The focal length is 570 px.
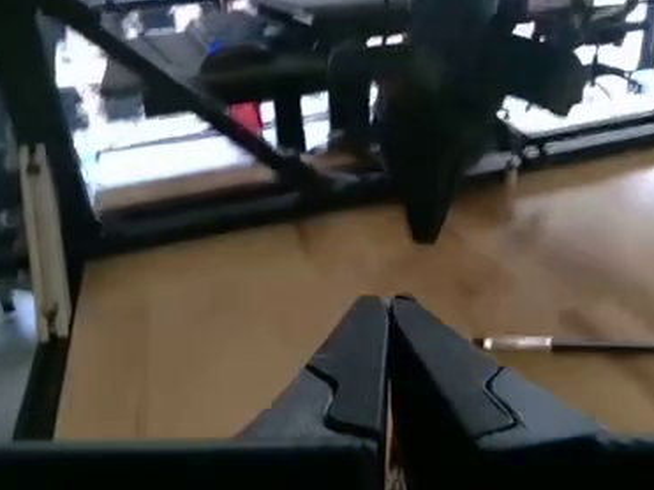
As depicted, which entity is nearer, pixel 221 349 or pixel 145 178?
pixel 221 349

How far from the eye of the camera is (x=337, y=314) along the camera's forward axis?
40.7cm

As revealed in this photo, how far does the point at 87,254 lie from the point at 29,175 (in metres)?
0.085

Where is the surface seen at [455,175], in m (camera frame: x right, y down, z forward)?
(0.081, -0.044, 0.359)

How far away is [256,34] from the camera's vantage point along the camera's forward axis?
3.311 ft

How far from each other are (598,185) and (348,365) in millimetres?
568

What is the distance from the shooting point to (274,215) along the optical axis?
0.554 meters

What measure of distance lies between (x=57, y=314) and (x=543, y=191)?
451 millimetres

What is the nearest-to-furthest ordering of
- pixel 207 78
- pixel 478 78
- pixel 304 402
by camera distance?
pixel 304 402 → pixel 478 78 → pixel 207 78

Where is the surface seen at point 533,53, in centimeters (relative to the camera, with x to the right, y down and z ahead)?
(12.0, -11.2, 32.6)

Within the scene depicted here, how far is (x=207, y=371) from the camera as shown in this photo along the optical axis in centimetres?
36.3

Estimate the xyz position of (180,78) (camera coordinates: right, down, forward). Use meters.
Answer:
(-0.125, -0.142, 0.484)

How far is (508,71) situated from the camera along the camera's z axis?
337 millimetres

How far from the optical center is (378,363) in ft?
0.252

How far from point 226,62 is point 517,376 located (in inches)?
37.62

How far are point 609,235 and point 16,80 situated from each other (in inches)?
19.52

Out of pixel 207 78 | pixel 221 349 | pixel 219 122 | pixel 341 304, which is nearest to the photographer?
pixel 221 349

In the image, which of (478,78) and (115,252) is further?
(115,252)

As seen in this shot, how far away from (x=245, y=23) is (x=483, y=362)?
1.145m

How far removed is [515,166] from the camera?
1.965ft

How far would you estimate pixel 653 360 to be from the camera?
334 mm

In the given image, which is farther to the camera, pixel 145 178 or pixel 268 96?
pixel 268 96

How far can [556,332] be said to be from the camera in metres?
0.366
